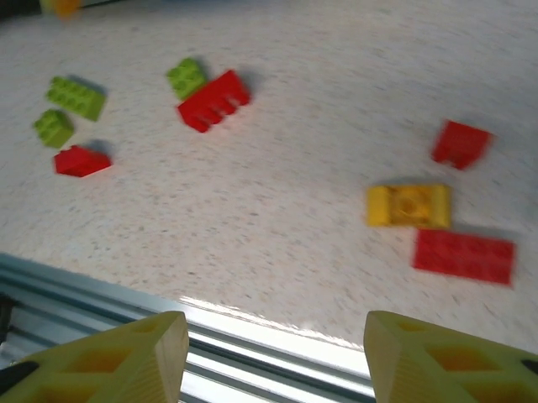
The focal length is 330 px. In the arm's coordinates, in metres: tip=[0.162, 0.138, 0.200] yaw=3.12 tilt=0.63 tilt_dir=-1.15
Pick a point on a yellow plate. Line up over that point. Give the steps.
Yellow plate: pixel (408, 205)
Spot straight below the gripper: (342, 269)
Error right in the picture ≈ 0.052 m
Error up in the picture ≈ 0.050 m
Picture right, in the arm's axes = (cos(yaw), sin(yaw)) = (cos(3.12), sin(3.12)) = (-1.000, 0.022)
Picture up, in the arm's axes = (-sin(yaw), cos(yaw)) = (-0.022, -1.000)
Move = error right × picture right + error up × picture up = 0.052 × (-1.000, 0.022) + 0.050 × (-0.022, -1.000) = (-0.053, -0.049) m
Target = tip + move = (0.162, 0.138) + (-0.053, -0.049) = (0.109, 0.089) m
Distance to move = √((-0.053)² + (-0.049)²) = 0.072 m
Lined up before moving (within 0.02 m)? 0.072 ≥ 0.02, so no
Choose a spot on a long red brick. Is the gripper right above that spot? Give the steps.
Long red brick: pixel (214, 101)
Spot straight below the gripper: (342, 269)
Error right in the picture ≈ -0.103 m
Error up in the picture ≈ 0.147 m
Picture right, in the arm's axes = (cos(yaw), sin(yaw)) = (cos(3.12), sin(3.12)) = (-1.000, 0.022)
Picture up, in the arm's axes = (-sin(yaw), cos(yaw)) = (-0.022, -1.000)
Move = error right × picture right + error up × picture up = -0.103 × (-1.000, 0.022) + 0.147 × (-0.022, -1.000) = (0.100, -0.149) m
Target = tip + move = (0.162, 0.138) + (0.100, -0.149) = (0.262, -0.011) m
Distance to move = √(0.100² + (-0.149)²) = 0.179 m
Lined up (within 0.02 m)? 0.179 ≥ 0.02, so no
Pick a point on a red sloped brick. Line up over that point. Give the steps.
Red sloped brick: pixel (81, 160)
Spot straight below the gripper: (342, 269)
Error right in the picture ≈ -0.252 m
Error up in the picture ≈ 0.107 m
Picture right, in the arm's axes = (cos(yaw), sin(yaw)) = (cos(3.12), sin(3.12)) = (-1.000, 0.022)
Picture up, in the arm's axes = (-sin(yaw), cos(yaw)) = (-0.022, -1.000)
Move = error right × picture right + error up × picture up = -0.252 × (-1.000, 0.022) + 0.107 × (-0.022, -1.000) = (0.250, -0.113) m
Target = tip + move = (0.162, 0.138) + (0.250, -0.113) = (0.412, 0.025) m
Distance to move = √(0.250² + (-0.113)²) = 0.274 m
Lined up before moving (within 0.02 m)? 0.274 ≥ 0.02, so no
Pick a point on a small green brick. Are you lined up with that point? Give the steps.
Small green brick: pixel (54, 127)
Spot straight below the gripper: (342, 269)
Error right in the picture ≈ -0.305 m
Error up in the picture ≈ 0.150 m
Picture right, in the arm's axes = (cos(yaw), sin(yaw)) = (cos(3.12), sin(3.12)) = (-1.000, 0.022)
Picture up, in the arm's axes = (-sin(yaw), cos(yaw)) = (-0.022, -1.000)
Move = error right × picture right + error up × picture up = -0.305 × (-1.000, 0.022) + 0.150 × (-0.022, -1.000) = (0.302, -0.157) m
Target = tip + move = (0.162, 0.138) + (0.302, -0.157) = (0.464, -0.019) m
Distance to move = √(0.302² + (-0.157)²) = 0.340 m
Lined up (within 0.02 m)? 0.340 ≥ 0.02, so no
